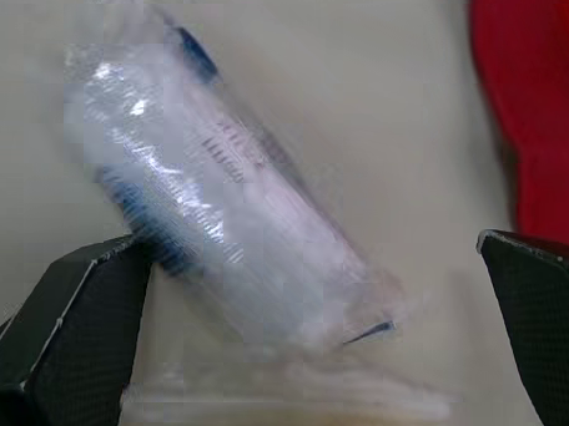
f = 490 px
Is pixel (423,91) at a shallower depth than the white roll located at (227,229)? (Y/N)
N

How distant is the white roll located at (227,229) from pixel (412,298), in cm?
4.4 cm

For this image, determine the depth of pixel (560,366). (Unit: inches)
2.9 in

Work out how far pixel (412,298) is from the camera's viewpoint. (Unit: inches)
4.2 in

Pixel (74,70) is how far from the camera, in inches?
3.8 in

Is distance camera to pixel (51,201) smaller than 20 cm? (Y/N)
Y

